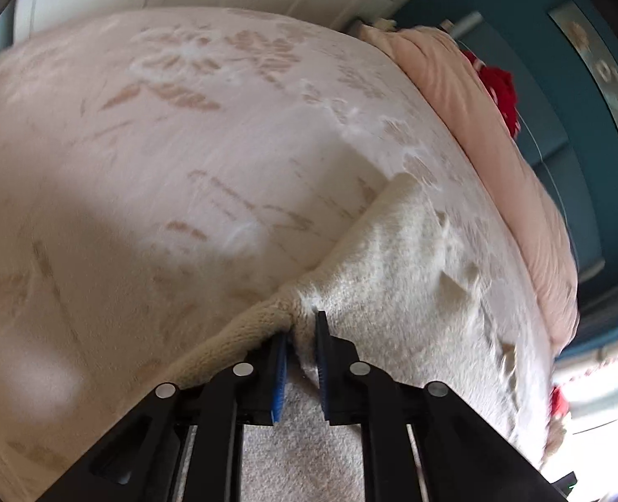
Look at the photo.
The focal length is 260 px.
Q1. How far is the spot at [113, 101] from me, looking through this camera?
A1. It's 10.0 cm away.

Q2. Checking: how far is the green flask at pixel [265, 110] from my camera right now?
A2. This image doesn't seem to have a green flask in it.

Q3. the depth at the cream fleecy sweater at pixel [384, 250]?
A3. About 18.7 cm from the camera.

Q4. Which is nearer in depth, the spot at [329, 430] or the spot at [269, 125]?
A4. The spot at [329, 430] is the nearer one.

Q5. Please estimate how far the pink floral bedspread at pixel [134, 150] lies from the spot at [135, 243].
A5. Around 5.3 cm.

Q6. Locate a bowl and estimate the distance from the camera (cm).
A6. I'd need a view that shows the bowl, and this one doesn't.

